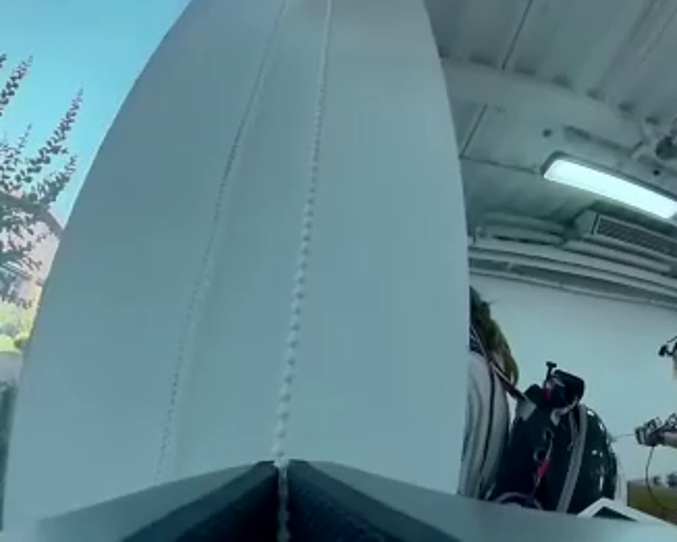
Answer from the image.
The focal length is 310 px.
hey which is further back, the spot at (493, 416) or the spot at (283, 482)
The spot at (493, 416).
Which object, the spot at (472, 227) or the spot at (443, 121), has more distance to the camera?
The spot at (472, 227).
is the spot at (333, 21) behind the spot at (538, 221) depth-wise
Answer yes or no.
No.
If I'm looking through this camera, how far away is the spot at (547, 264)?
Approx. 258.2 centimetres.
